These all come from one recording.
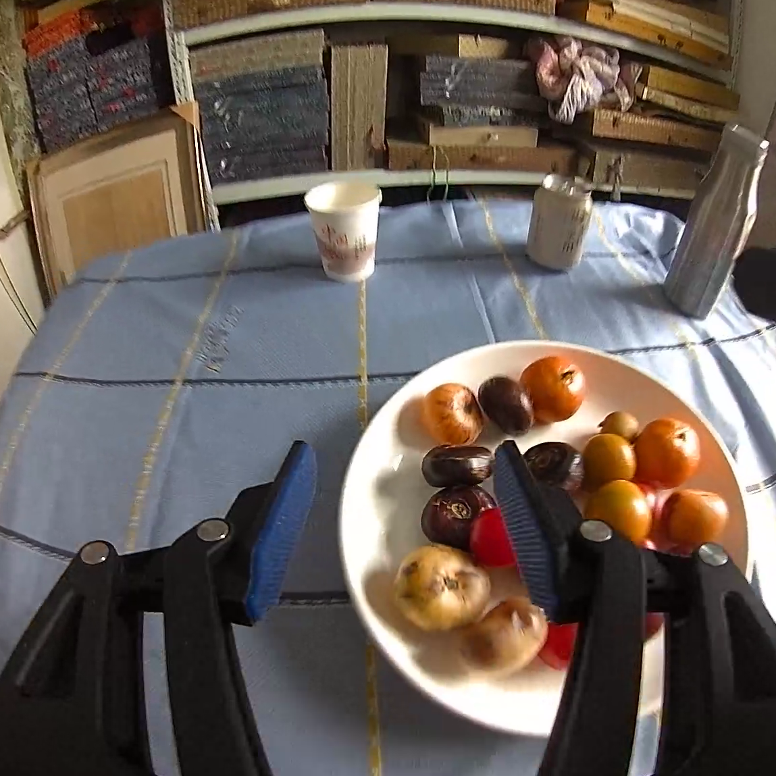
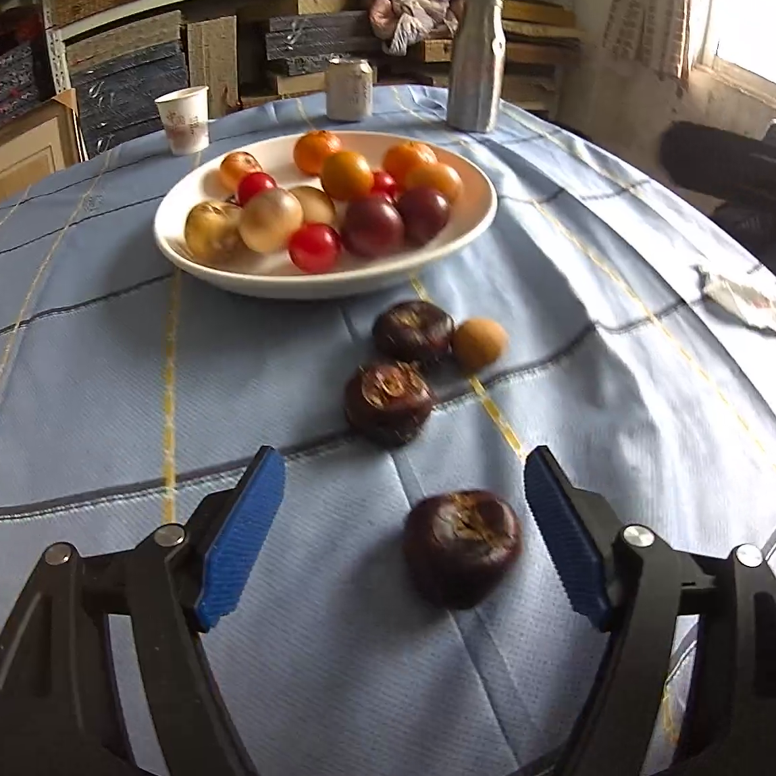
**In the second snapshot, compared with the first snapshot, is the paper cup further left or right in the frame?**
left

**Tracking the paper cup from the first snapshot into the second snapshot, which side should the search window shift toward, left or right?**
left

